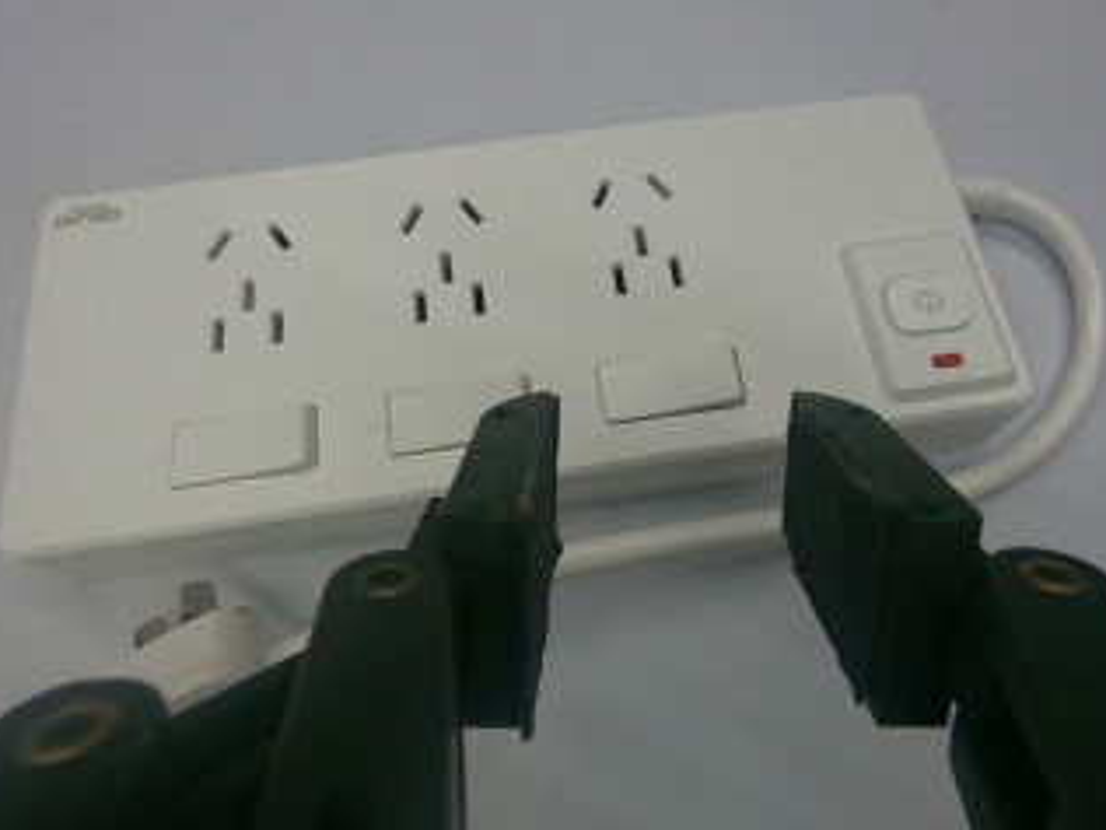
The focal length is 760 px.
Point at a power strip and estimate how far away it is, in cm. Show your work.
Position in the image: (670, 271)
Opposite edges: (20, 396), (981, 266)
Span in the image = √((981 − 20)² + (396 − 266)²) = 970 px
Physical span ≈ 20.8 cm
Depth = focal length × physical span / span in the image = 760 × 20.8 / 970 = 16.3 cm
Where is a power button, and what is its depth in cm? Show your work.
Position in the image: (929, 299)
Opposite edges: (890, 307), (967, 297)
Span in the image = √((967 − 890)² + (307 − 297)²) = 78 px
Physical span ≈ 1.7 cm
Depth = focal length × physical span / span in the image = 760 × 1.7 / 78 = 16.6 cm
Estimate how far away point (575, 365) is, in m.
0.160
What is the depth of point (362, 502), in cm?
15.1
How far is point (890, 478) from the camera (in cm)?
8.2
